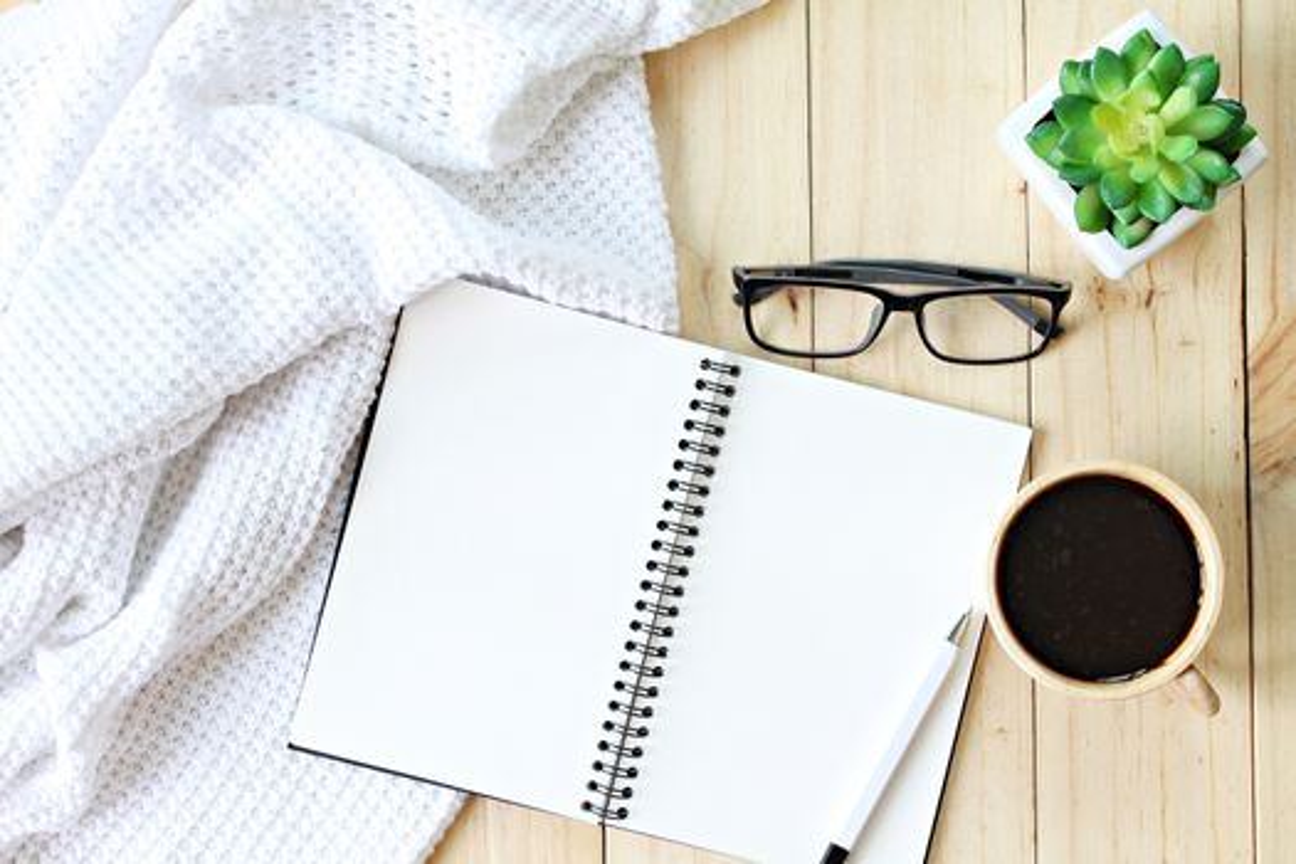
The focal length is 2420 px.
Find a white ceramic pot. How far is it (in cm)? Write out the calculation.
Location: (1067, 193)
Edge pixels: (1057, 62), (1154, 253)
Apparent span = √((1154 − 1057)² + (253 − 62)²) = 214 px
Actual span ≈ 8.6 cm
Distance = focal length × actual span / apparent span = 2420 × 8.6 / 214 = 97.3 cm
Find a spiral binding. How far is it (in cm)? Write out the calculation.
Location: (660, 591)
Edge pixels: (601, 818), (724, 364)
Apparent span = √((724 − 601)² + (818 − 364)²) = 470 px
Actual span ≈ 19.5 cm
Distance = focal length × actual span / apparent span = 2420 × 19.5 / 470 = 100.4 cm
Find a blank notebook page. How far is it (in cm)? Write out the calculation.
Location: (494, 544)
Edge pixels: (430, 776), (564, 312)
Apparent span = √((564 − 430)² + (776 − 312)²) = 483 px
Actual span ≈ 20.0 cm
Distance = focal length × actual span / apparent span = 2420 × 20.0 / 483 = 100.2 cm
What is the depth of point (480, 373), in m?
1.000
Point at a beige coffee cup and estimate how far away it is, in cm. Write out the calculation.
Location: (1191, 640)
Edge pixels: (1038, 480), (1210, 714)
Apparent span = √((1210 − 1038)² + (714 − 480)²) = 290 px
Actual span ≈ 11.4 cm
Distance = focal length × actual span / apparent span = 2420 × 11.4 / 290 = 95.1 cm
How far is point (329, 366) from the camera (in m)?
0.985
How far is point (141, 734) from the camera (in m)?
1.004
